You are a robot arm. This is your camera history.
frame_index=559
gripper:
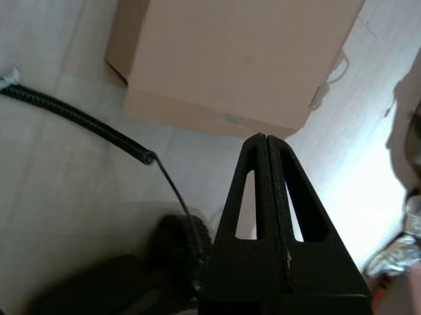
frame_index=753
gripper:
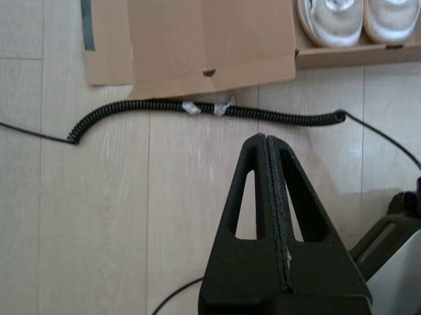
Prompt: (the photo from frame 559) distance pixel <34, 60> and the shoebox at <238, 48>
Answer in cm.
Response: 28.9

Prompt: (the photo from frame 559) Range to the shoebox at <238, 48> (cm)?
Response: 42.9

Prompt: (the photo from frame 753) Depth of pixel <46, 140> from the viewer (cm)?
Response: 66.0

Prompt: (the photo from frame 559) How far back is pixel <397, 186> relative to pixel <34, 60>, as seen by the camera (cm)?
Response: 71.3

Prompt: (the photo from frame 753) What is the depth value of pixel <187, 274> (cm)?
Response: 64.6

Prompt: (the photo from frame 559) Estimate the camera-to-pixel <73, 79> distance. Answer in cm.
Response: 50.0

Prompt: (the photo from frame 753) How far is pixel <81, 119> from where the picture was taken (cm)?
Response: 64.2

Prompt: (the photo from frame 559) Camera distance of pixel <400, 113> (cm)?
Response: 97.5

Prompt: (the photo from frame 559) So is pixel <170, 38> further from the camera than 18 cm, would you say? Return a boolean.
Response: true

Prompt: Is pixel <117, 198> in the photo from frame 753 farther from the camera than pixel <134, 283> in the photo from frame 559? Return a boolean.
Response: true

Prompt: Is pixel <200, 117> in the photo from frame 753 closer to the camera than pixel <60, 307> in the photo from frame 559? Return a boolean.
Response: false

